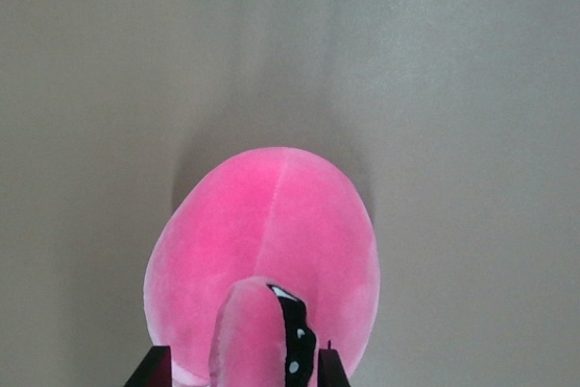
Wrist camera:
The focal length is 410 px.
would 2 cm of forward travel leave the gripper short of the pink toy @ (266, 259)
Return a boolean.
true
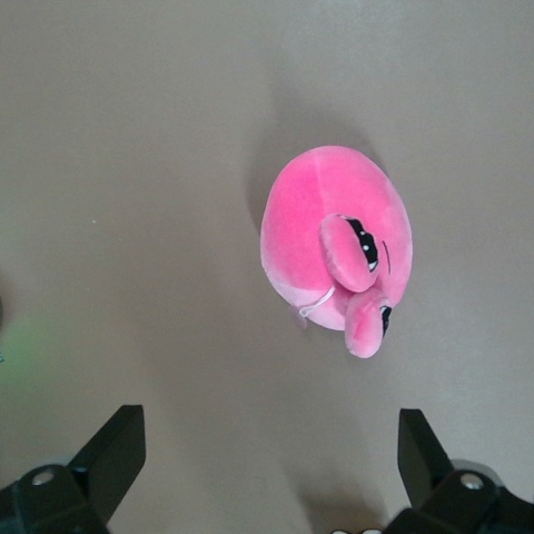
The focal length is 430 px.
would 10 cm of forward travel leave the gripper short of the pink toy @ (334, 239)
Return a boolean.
true
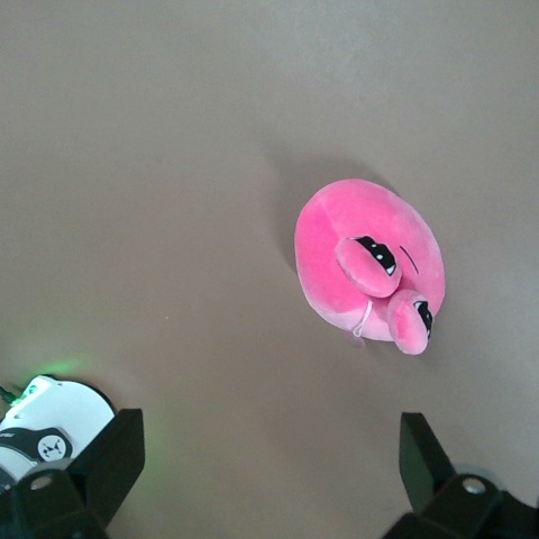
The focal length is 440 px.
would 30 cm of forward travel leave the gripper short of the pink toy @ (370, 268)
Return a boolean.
false
